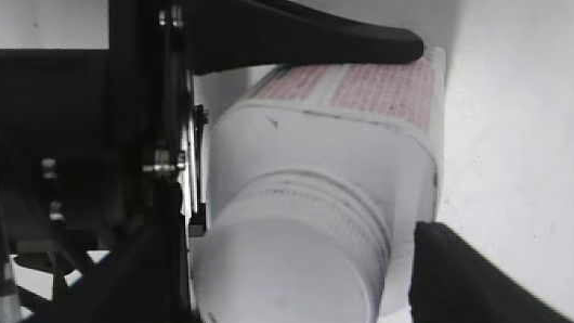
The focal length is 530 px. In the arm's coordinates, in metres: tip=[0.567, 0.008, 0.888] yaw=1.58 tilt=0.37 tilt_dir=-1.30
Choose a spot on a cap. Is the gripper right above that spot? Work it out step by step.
Cap: pixel (296, 288)
Spot straight below the gripper: (288, 265)
Error right in the image ~ 0.007 m
Error up in the image ~ 0.010 m, after correcting for the viewing angle (in raw pixels, the point is below the landing spot)
Image right, in the arm's axes = (cos(yaw), sin(yaw)) = (cos(1.58), sin(1.58)) = (-0.009, 1.000)
Image up, in the arm's axes = (-sin(yaw), cos(yaw)) = (-1.000, -0.009)
Move = error right * image right + error up * image up = 0.007 * (-0.009, 1.000) + 0.010 * (-1.000, -0.009) = (-0.010, 0.007) m
Target = tip + move = (0.567, 0.008) + (-0.010, 0.007) = (0.557, 0.015) m
Length of the move = sqrt((-0.010)**2 + 0.007**2) = 0.012 m
Lined up (within 0.02 m)? 0.012 < 0.02, so yes
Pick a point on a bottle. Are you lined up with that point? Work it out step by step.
Bottle: pixel (378, 119)
Spot straight below the gripper: (288, 265)
Error right in the image ~ 0.014 m
Error up in the image ~ 0.031 m
Image right, in the arm's axes = (cos(yaw), sin(yaw)) = (cos(1.58), sin(1.58)) = (-0.009, 1.000)
Image up, in the arm's axes = (-sin(yaw), cos(yaw)) = (-1.000, -0.009)
Move = error right * image right + error up * image up = 0.014 * (-0.009, 1.000) + 0.031 * (-1.000, -0.009) = (-0.031, 0.014) m
Target = tip + move = (0.567, 0.008) + (-0.031, 0.014) = (0.536, 0.022) m
Length of the move = sqrt((-0.031)**2 + 0.014**2) = 0.034 m
Lined up (within 0.02 m)? 0.034 >= 0.02, so no
